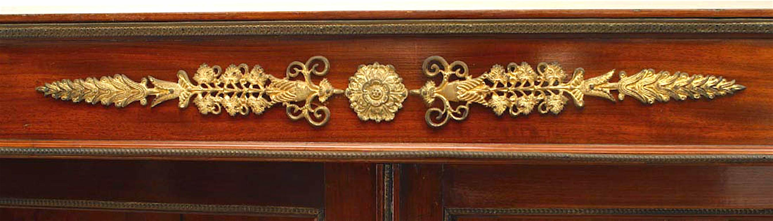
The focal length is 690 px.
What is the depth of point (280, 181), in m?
0.895
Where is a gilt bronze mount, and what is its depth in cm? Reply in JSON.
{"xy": [388, 88], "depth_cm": 69.7}
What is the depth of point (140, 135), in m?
0.723
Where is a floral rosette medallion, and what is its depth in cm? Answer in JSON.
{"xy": [376, 92], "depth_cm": 69.8}
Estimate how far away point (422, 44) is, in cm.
69.3
